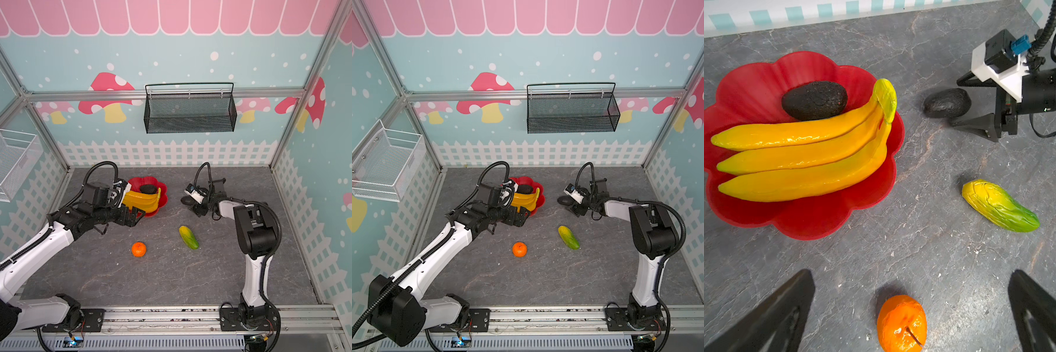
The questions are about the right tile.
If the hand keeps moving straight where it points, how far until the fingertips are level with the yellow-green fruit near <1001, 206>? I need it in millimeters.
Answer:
183 millimeters
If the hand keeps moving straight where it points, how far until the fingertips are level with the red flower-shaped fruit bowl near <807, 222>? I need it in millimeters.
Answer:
125 millimeters
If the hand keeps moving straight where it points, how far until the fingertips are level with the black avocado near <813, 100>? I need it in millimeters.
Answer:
228 millimeters
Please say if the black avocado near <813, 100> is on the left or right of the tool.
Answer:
Left
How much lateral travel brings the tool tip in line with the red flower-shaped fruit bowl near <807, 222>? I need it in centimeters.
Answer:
Left by 12.0 centimeters
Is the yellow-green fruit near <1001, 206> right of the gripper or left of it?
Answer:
Right
